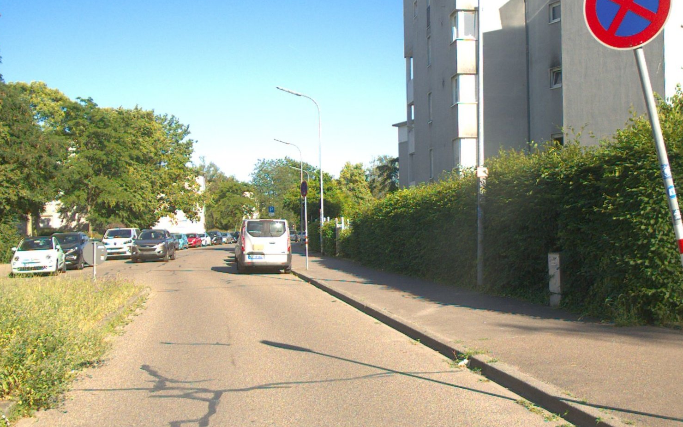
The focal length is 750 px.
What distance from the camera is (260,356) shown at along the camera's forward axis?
9263 mm

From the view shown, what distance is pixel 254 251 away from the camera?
89.6ft

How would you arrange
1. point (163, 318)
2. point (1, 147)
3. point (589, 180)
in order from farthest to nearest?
point (1, 147), point (163, 318), point (589, 180)

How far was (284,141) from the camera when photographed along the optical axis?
65.5m

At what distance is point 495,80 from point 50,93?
5052 cm

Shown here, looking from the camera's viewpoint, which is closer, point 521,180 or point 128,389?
point 128,389

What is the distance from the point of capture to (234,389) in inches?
288

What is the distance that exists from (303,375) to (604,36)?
456 centimetres

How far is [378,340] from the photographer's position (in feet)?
34.3

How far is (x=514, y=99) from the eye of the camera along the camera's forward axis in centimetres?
3324

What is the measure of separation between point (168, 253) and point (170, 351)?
30.7 meters

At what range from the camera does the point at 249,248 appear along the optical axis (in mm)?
27349

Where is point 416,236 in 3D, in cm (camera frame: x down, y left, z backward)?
(62, -218, -2142)

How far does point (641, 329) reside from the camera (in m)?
9.33

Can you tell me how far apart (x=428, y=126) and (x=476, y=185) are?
2171 cm

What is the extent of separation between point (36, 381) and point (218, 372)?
6.65 feet

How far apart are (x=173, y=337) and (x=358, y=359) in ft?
11.1

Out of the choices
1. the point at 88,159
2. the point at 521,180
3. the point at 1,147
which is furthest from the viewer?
the point at 88,159

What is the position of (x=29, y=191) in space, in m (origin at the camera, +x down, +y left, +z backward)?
(-1.05, 15.84, -38.86)

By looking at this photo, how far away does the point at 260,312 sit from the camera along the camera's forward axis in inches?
559

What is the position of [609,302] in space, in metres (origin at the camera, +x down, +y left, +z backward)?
(1.25, -3.94, -10.76)

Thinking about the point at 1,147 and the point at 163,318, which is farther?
the point at 1,147

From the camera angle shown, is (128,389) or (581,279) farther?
(581,279)
